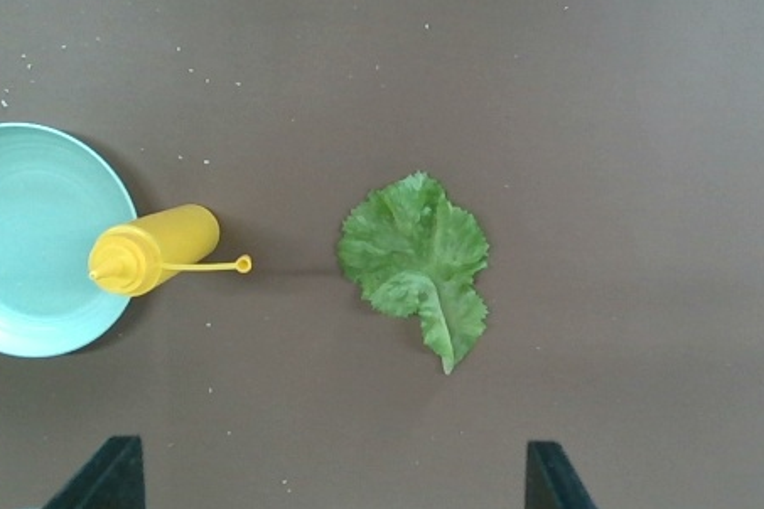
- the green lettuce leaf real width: 15.0 centimetres
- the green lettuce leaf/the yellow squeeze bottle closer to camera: The yellow squeeze bottle
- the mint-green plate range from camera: 56.0 centimetres
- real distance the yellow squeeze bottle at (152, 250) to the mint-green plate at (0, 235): 23.2 centimetres
